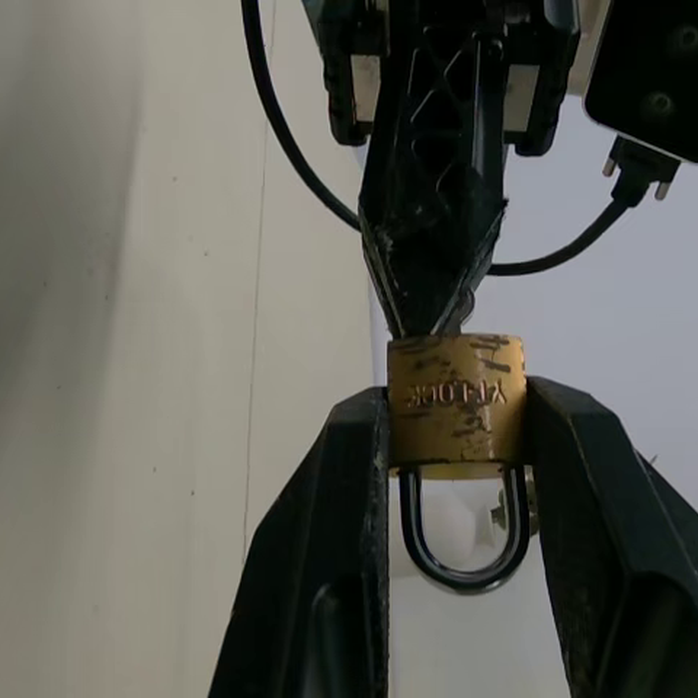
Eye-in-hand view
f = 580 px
camera-to-brass padlock distance = 9.3 cm.
the brass padlock breadth = 2.2 cm.
